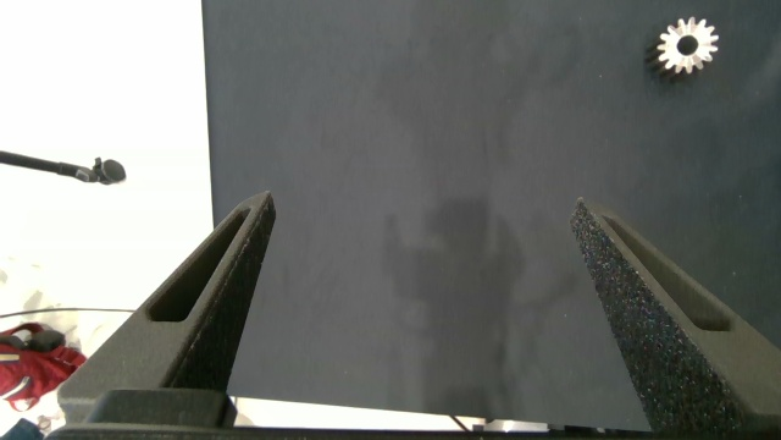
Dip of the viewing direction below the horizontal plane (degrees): 79
